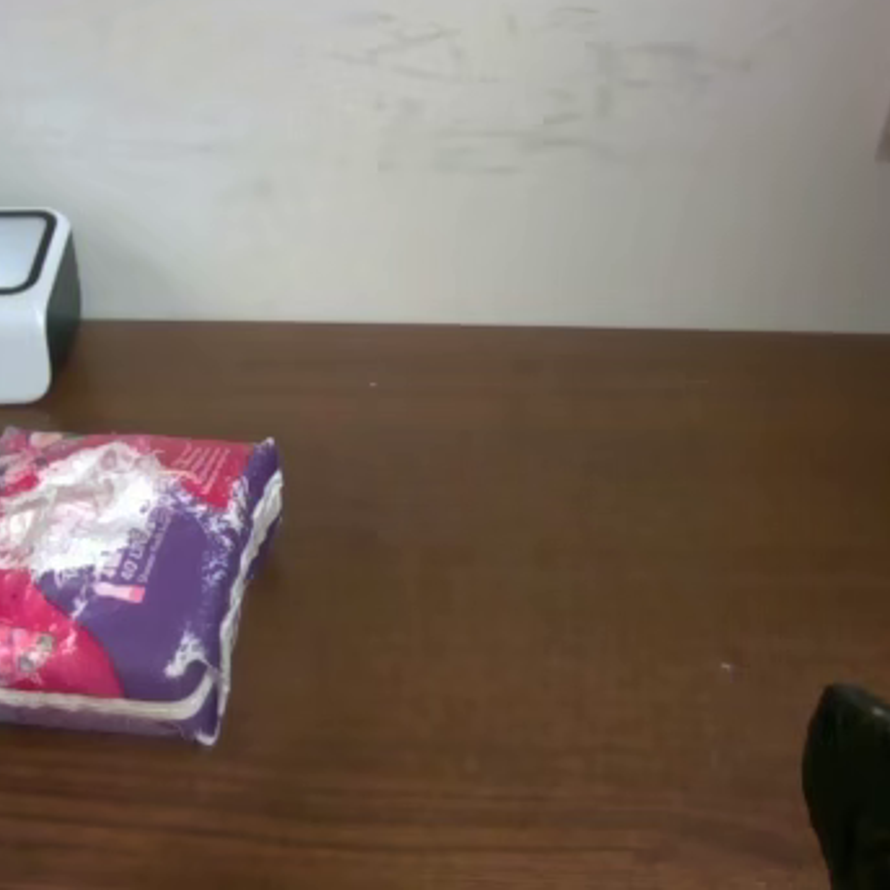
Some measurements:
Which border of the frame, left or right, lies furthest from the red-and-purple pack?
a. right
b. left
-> a
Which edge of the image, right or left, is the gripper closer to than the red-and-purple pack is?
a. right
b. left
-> a
